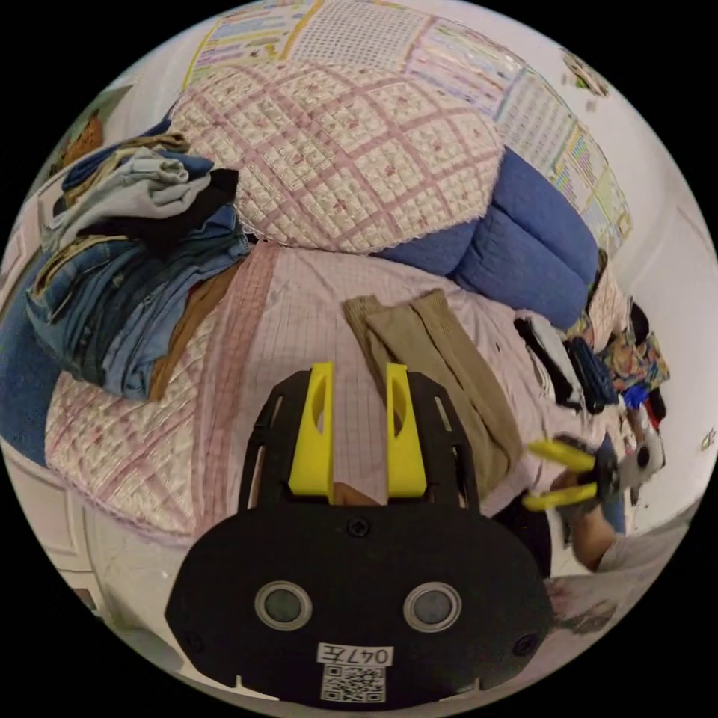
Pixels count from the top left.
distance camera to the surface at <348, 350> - 499 millimetres
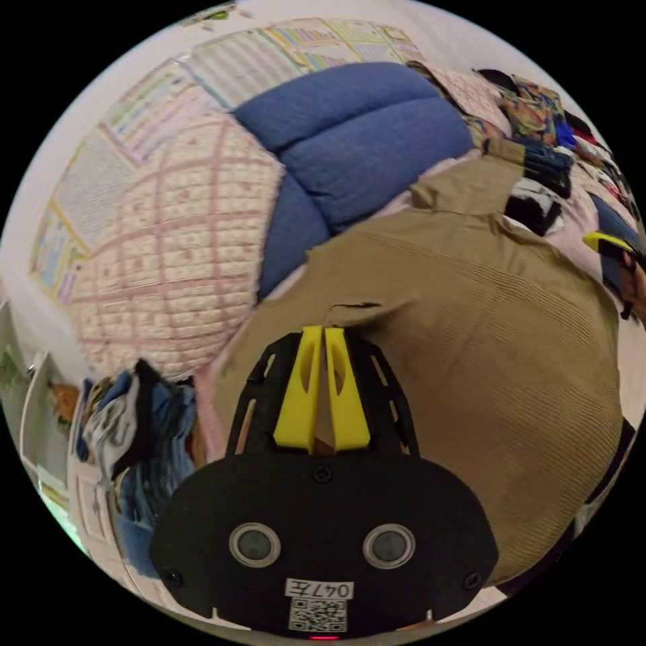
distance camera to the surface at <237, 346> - 673 millimetres
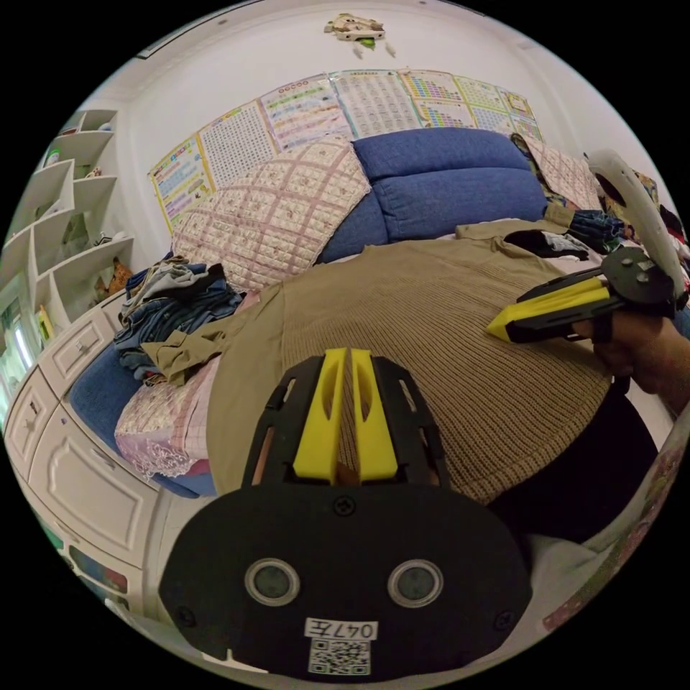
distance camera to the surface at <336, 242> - 999 millimetres
